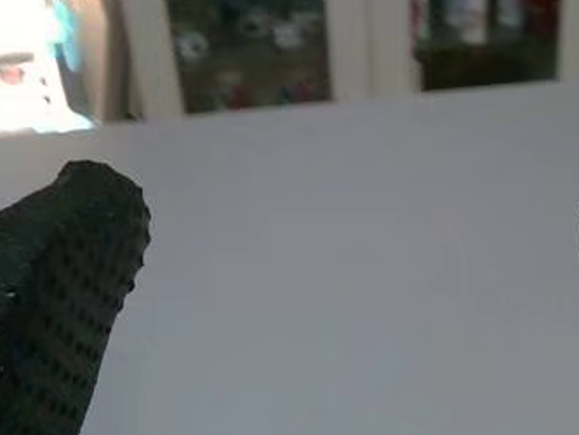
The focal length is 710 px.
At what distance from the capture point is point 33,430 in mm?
74

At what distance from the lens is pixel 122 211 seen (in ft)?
0.319

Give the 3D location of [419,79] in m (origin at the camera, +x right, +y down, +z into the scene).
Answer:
(0.190, -0.202, 1.011)

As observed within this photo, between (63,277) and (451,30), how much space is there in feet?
3.244

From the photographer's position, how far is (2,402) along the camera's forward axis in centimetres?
6.8

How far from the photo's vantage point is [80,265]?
3.29 inches

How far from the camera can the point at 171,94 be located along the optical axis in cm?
101.6

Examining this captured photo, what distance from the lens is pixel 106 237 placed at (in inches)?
3.61

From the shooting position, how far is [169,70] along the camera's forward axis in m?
0.998

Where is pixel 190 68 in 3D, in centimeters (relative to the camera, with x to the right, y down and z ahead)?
(-14.7, -21.9, 102.4)

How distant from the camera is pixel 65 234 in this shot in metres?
0.079

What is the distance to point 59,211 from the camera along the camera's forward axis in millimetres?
84

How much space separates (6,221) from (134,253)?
0.024 m

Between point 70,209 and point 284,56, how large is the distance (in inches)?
37.77

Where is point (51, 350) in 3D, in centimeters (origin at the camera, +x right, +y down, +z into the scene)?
(-2.5, 1.4, 7.6)
